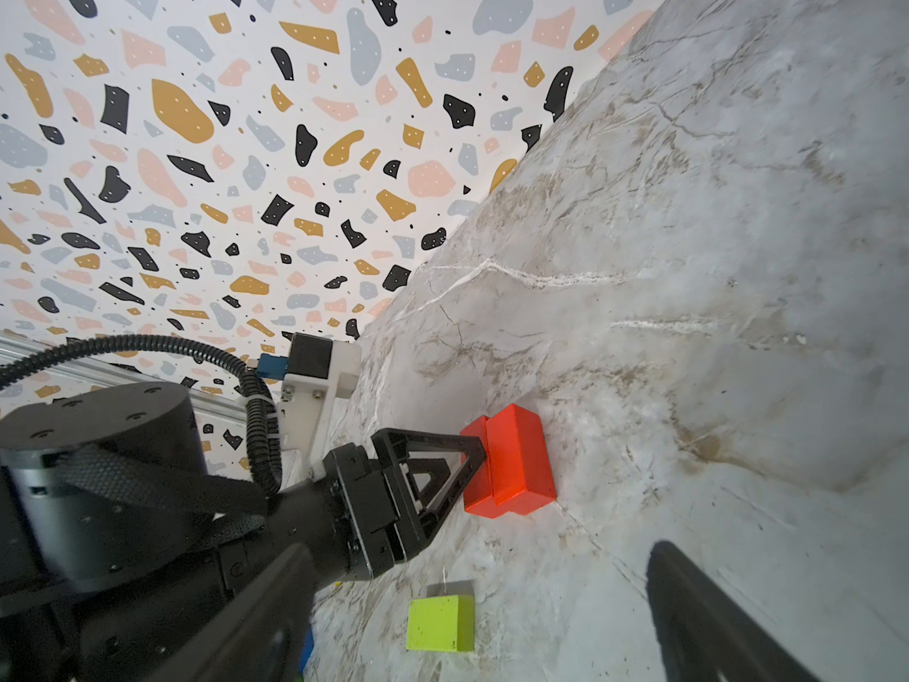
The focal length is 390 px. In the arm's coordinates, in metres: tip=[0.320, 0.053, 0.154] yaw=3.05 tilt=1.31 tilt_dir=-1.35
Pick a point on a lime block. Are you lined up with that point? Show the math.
Lime block: at (440, 622)
Going straight down, the gripper lands at: (722, 615)
Gap right in the image ~ -0.180 m
Gap up in the image ~ 0.011 m
Image right, in the arm's axes = (cos(yaw), sin(yaw)) = (cos(3.05), sin(3.05)) = (-0.996, 0.091)
Image up, in the arm's axes = (-sin(yaw), cos(yaw)) = (-0.091, -0.996)
Move = gap right * image right + gap up * image up = -0.180 * (-0.996, 0.091) + 0.011 * (-0.091, -0.996) = (0.178, -0.027) m
New position = tip + move = (0.320, 0.053) + (0.178, -0.027) = (0.498, 0.026) m
Length of the move = sqrt(0.178**2 + (-0.027)**2) = 0.180 m
Lined up (within 0.02 m)? 0.180 >= 0.02, so no
